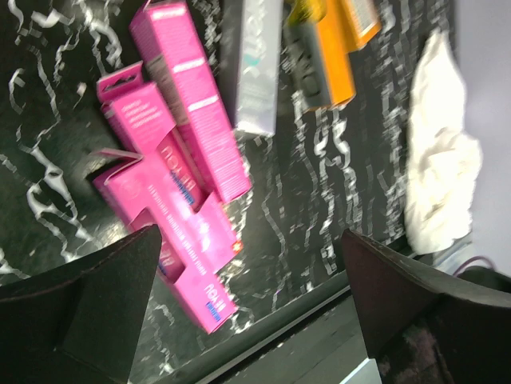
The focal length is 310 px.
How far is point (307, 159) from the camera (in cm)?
38.0
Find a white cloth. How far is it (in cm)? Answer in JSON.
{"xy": [444, 155], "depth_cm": 50.8}
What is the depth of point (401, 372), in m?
0.091
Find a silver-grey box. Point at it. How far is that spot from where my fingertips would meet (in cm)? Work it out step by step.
Where the fingertips would meet: pixel (252, 235), depth ≈ 14.9 cm
Silver-grey box: pixel (251, 22), depth ≈ 27.0 cm
Forward = object depth - fingertip depth = 27.0 - 14.9 = 12.1 cm
Right of the fingertips ≈ -0.3 cm
Down from the fingertips ≈ -17.0 cm
Straight-line distance = sqrt(forward^2 + right^2 + down^2) = sqrt(12.1^2 + (-0.3)^2 + (-17.0)^2) = 20.9 cm
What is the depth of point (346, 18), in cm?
35.0
